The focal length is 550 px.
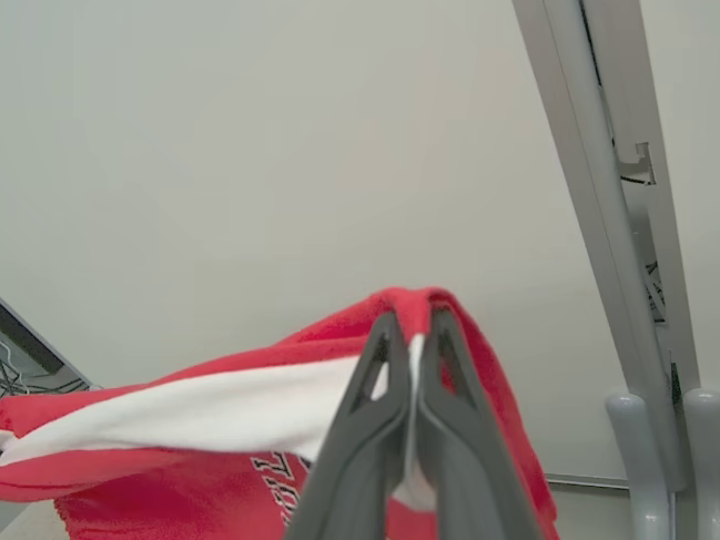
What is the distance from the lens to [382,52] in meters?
0.373

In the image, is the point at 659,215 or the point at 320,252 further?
the point at 320,252

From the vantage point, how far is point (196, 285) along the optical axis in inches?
26.16

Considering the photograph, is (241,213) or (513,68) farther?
(241,213)

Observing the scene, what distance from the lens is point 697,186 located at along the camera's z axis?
1.152 feet

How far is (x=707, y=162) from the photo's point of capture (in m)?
0.337

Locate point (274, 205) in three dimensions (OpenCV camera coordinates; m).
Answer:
(-0.080, -0.061, 0.520)

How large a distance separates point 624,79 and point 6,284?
0.899 m

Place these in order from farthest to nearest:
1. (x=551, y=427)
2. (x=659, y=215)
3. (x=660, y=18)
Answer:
(x=551, y=427)
(x=659, y=215)
(x=660, y=18)

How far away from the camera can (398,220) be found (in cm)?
46.9

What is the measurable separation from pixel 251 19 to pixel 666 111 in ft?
0.968

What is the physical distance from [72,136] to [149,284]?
0.206 metres

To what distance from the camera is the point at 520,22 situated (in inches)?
12.82

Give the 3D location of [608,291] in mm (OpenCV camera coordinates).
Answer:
(204, 18, 439)

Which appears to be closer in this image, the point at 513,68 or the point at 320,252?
the point at 513,68

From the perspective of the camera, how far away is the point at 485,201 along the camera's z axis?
1.380 ft

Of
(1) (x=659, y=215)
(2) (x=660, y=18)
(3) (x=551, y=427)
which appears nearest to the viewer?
(2) (x=660, y=18)

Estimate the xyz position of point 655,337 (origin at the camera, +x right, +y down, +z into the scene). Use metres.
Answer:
(0.254, 0.059, 0.460)

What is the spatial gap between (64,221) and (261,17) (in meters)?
0.427

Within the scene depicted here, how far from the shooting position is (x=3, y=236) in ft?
2.540

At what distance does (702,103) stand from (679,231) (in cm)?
10.0

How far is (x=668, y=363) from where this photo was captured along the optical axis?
1.580 ft

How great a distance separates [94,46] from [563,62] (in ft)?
1.276
